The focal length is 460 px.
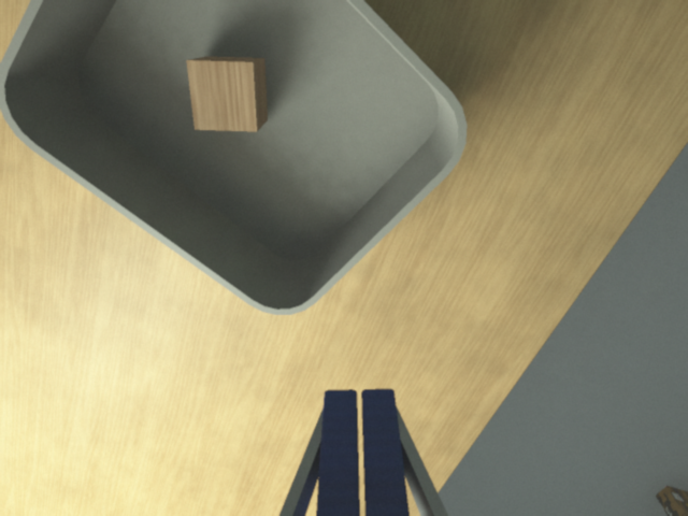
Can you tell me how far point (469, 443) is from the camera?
1.224 feet

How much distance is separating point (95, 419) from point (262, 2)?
1.121 feet

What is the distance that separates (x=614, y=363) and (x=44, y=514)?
1.591 meters

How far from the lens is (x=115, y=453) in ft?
1.289

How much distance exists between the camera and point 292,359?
33.9 centimetres

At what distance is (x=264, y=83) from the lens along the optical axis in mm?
246

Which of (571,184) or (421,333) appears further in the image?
(421,333)

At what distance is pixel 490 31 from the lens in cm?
23.6

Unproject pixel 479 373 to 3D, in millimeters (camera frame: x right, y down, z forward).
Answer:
(101, 86, 339)

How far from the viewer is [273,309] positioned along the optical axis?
0.807 ft

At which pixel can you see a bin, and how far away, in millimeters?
[238,187], 276 millimeters

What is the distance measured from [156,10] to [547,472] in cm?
199.1

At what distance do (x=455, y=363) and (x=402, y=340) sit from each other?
0.147 feet

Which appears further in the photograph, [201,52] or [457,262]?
[457,262]

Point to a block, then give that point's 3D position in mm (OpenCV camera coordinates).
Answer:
(228, 92), at (-56, -81, 223)

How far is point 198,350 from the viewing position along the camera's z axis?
1.111 ft

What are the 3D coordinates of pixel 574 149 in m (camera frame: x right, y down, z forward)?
(0.133, -0.062, 0.262)

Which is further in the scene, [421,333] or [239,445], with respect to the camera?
[239,445]

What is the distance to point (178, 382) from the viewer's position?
353mm
